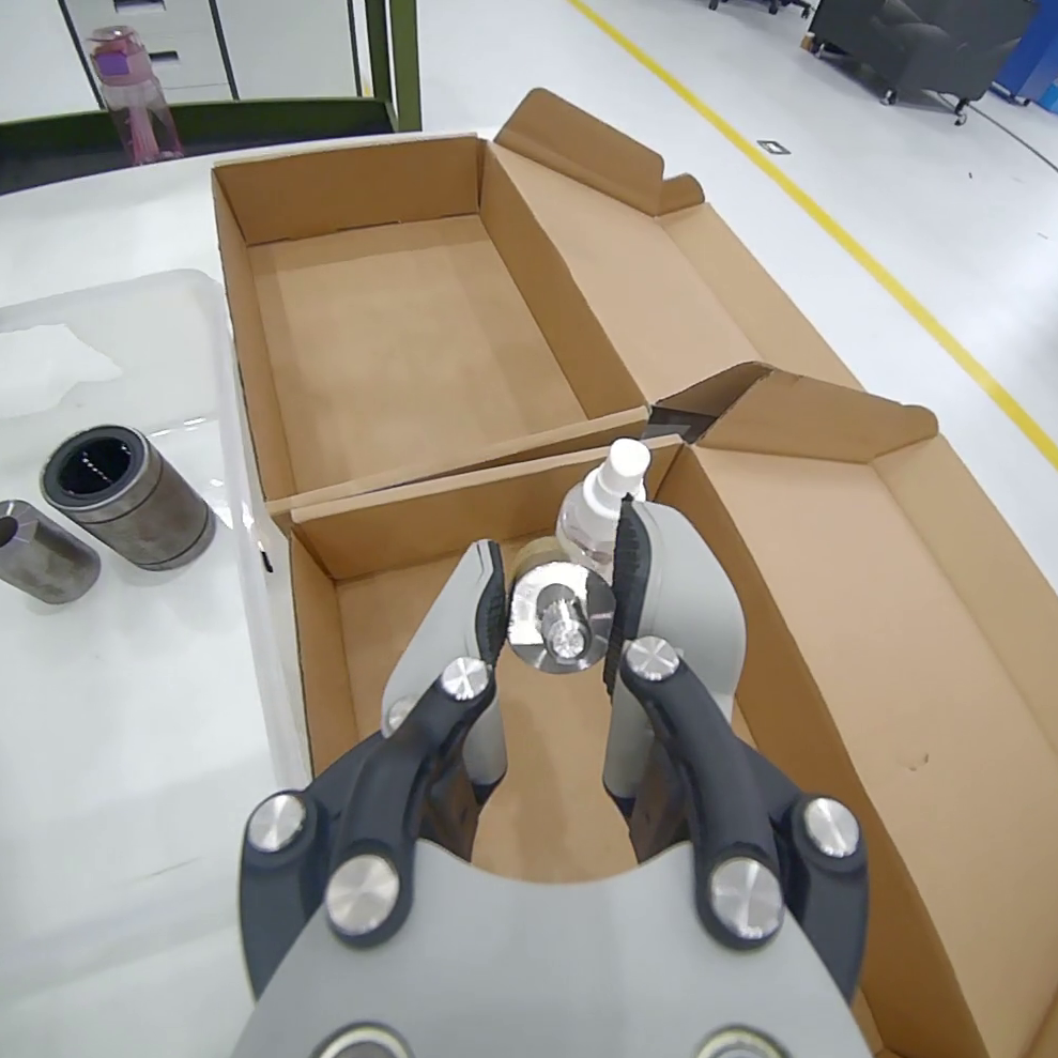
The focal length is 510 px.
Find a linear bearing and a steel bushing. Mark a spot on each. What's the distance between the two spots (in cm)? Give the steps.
Linear bearing: pixel (131, 497), depth ≈ 24.0 cm
Steel bushing: pixel (31, 552), depth ≈ 24.2 cm
Difference across the image ≈ 6.4 cm
Depth difference = 24.2 - 24.0 = 0.2 cm
Straight-line distance = sqrt(difference across the image^2 + depth difference^2) = sqrt(6.4^2 + 0.2^2) = 6.4 cm
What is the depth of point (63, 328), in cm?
25.7
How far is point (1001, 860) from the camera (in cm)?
23.7
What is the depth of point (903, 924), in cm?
21.0
